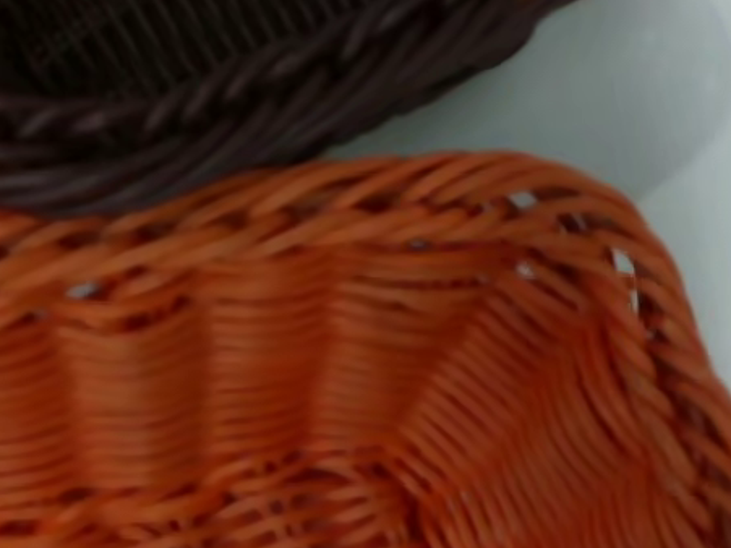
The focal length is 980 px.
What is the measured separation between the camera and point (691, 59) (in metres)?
0.294

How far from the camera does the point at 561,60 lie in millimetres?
288

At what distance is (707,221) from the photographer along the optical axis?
11.61 inches

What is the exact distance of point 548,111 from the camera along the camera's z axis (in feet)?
0.944

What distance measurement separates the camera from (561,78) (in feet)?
0.946

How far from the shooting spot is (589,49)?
0.290m
